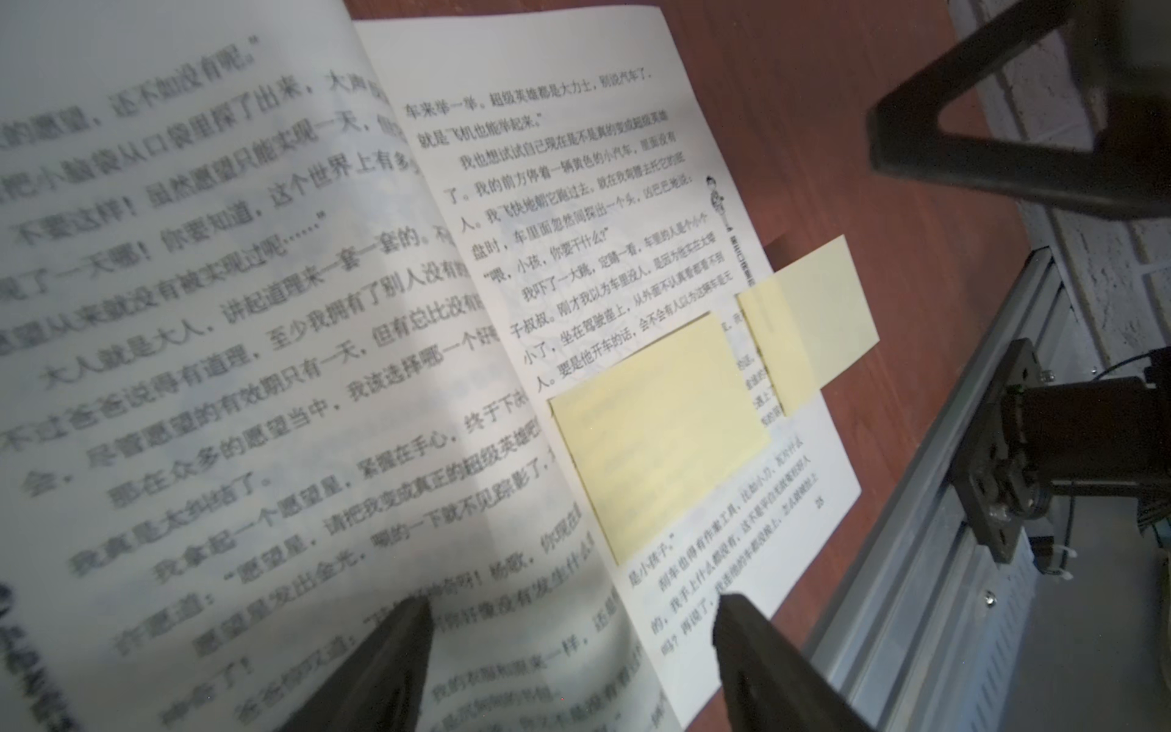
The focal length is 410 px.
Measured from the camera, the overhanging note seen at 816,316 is 20.9 cm away.
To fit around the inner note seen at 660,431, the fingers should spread 5.7 cm.
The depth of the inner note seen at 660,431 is 14.7 cm.
